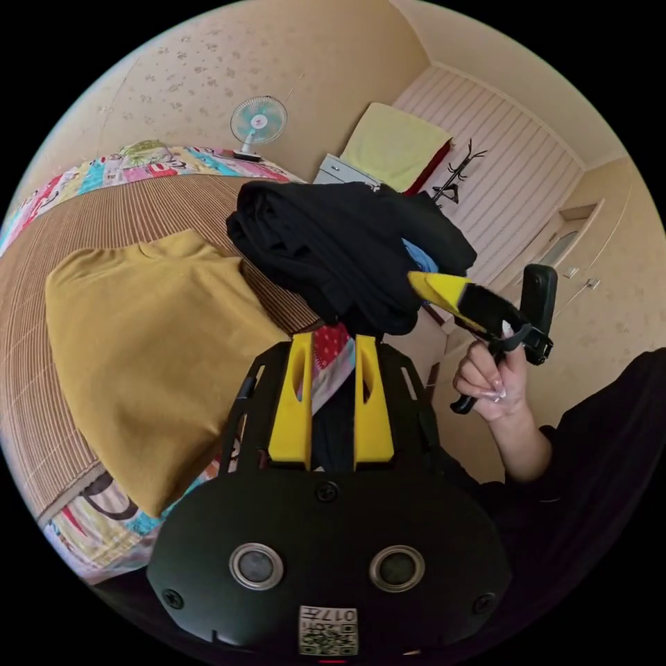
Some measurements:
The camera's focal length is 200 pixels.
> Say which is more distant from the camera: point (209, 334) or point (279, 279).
point (279, 279)
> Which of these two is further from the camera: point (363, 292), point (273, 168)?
point (273, 168)
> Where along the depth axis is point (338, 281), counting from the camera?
30.0 centimetres
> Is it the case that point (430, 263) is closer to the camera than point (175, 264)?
no
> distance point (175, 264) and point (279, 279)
19.4 centimetres
